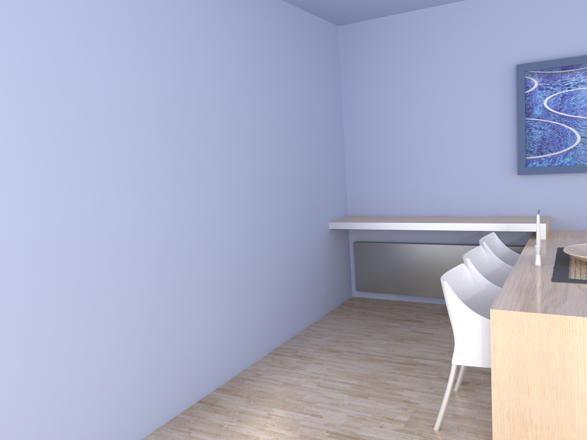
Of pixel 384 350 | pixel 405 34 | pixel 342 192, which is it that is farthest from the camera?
pixel 342 192

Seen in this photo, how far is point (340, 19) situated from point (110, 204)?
3067mm

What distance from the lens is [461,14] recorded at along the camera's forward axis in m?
4.37

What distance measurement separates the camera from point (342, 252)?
198 inches

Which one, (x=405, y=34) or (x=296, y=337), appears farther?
(x=405, y=34)

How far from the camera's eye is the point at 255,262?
370cm

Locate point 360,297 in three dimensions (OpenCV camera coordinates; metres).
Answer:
(0.68, 0.79, 5.21)

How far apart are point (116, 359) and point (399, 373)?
1.80 meters

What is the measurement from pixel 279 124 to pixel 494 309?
229 cm

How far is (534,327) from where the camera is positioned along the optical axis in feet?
7.30

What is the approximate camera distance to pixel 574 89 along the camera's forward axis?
3.98m

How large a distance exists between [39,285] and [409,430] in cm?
196

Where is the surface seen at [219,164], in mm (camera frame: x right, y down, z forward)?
(-486, -366, 3328)

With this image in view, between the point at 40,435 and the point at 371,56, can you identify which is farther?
the point at 371,56

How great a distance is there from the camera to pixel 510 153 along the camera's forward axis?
433 centimetres

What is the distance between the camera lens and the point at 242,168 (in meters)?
3.55

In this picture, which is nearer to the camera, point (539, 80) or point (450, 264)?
point (539, 80)

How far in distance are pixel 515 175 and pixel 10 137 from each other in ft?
12.4

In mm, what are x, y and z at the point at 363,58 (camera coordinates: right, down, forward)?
(665, -1540, 4851)

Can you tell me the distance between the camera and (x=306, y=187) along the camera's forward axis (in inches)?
172

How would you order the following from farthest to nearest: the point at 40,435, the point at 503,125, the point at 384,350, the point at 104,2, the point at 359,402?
1. the point at 503,125
2. the point at 384,350
3. the point at 359,402
4. the point at 104,2
5. the point at 40,435

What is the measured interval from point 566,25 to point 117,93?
3.47 m

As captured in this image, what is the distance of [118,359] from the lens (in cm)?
261
